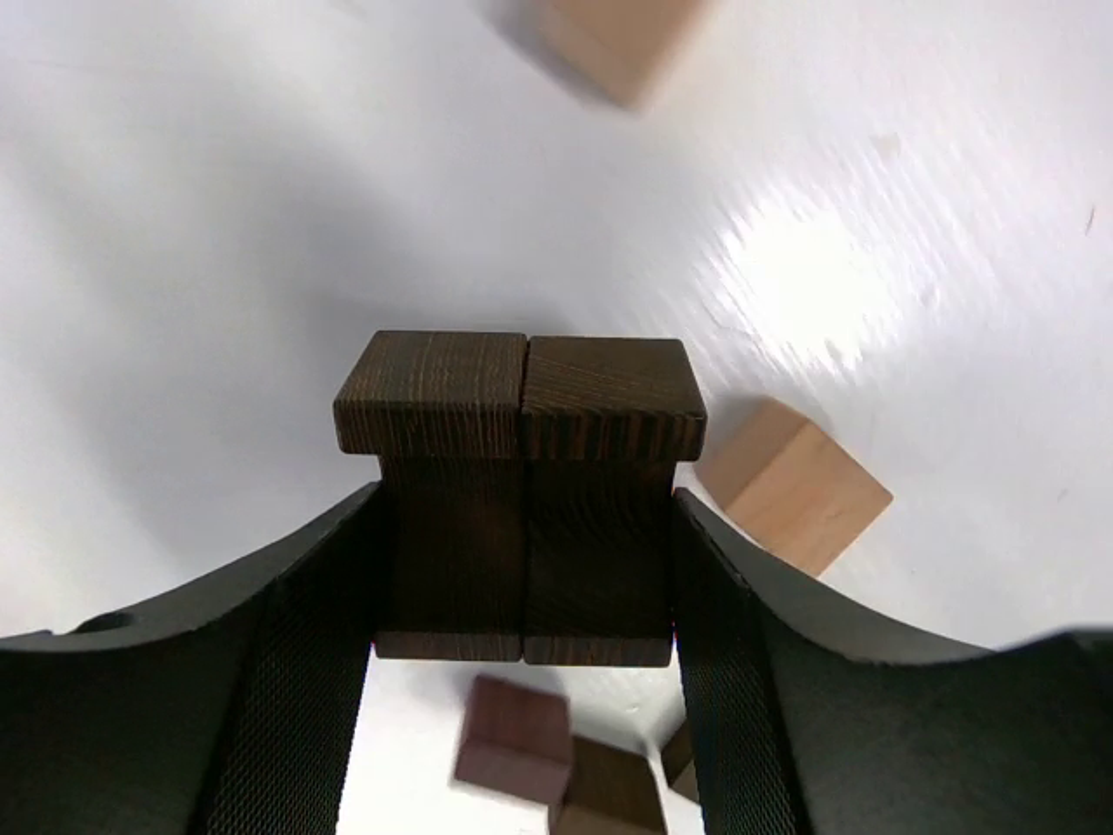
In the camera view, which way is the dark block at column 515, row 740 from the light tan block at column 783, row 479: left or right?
left
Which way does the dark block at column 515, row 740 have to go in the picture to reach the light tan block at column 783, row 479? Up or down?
up
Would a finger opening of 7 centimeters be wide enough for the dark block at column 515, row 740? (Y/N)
Y
